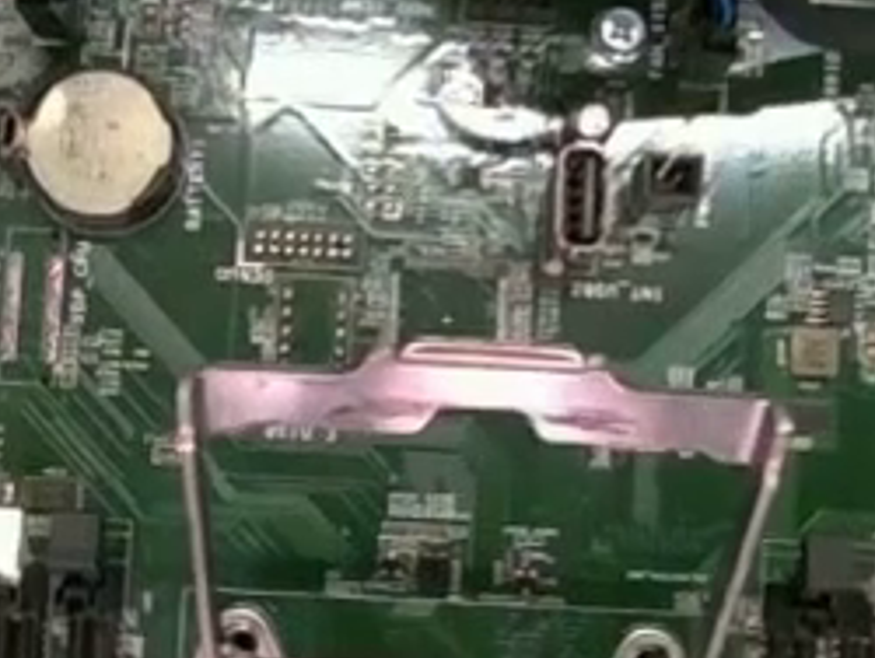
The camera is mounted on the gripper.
- If I'm looking through this camera, how far away is the coin battery?
- Around 18.7 cm
- Give me the depth of the cpu cover.
- Around 19.2 cm
- Tell me if the coin battery would slide into a 5.1 cm opening without touching the sides. (yes/no)
- Yes
